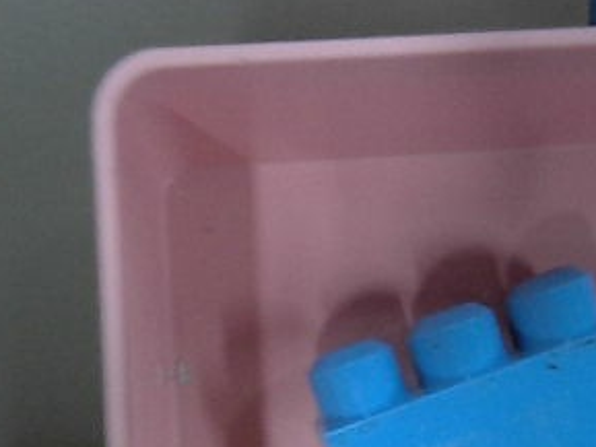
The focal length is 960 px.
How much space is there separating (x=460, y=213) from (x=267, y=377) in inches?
3.20

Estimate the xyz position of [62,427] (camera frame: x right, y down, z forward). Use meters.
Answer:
(-0.074, 0.064, 0.295)

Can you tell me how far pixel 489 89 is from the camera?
24.1cm

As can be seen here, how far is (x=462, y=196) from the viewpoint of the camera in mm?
310

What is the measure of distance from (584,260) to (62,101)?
174 millimetres

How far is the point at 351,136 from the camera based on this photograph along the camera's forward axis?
0.278m

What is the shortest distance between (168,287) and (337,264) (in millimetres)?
54

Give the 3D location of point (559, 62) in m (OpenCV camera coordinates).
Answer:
(0.060, -0.036, 0.224)

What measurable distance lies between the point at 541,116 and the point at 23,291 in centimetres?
16.4

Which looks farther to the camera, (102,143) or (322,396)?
(322,396)

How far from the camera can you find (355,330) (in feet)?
0.991

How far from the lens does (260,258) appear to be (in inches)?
11.84

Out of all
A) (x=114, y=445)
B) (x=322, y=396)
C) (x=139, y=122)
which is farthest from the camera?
(x=322, y=396)

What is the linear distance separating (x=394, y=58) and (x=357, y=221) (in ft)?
0.332

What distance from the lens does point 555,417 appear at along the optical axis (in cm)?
27.0

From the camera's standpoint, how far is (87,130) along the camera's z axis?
303 millimetres

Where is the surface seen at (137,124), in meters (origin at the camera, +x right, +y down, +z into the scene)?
(-0.036, -0.022, 0.219)

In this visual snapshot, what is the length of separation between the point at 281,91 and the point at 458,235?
0.104 meters

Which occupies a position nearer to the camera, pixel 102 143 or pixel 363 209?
pixel 102 143

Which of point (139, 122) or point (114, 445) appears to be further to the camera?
point (139, 122)

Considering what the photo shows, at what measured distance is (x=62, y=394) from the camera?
29.6 centimetres

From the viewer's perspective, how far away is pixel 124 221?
8.12 inches

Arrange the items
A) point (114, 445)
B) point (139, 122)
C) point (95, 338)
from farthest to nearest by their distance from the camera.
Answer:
point (95, 338)
point (139, 122)
point (114, 445)
